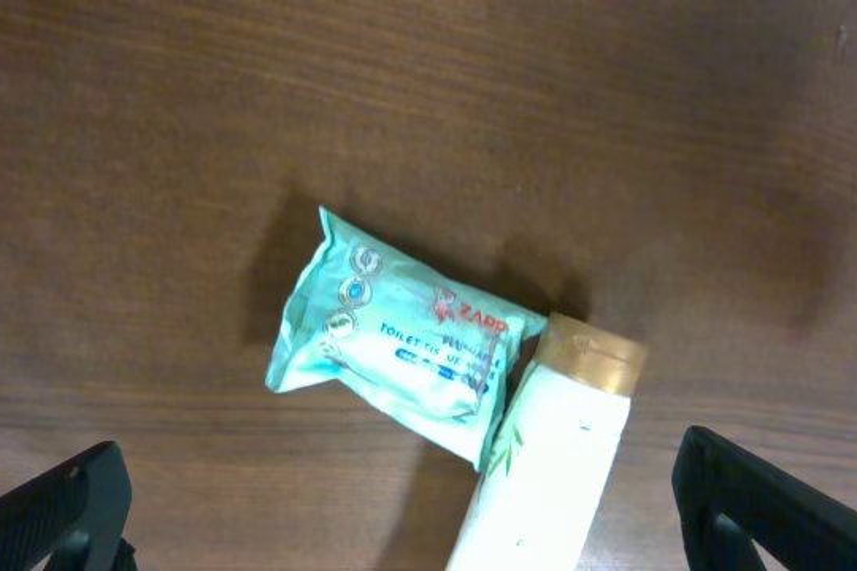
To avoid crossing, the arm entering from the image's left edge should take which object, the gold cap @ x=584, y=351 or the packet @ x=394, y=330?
the packet
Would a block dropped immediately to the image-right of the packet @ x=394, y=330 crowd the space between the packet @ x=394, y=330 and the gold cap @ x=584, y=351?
yes
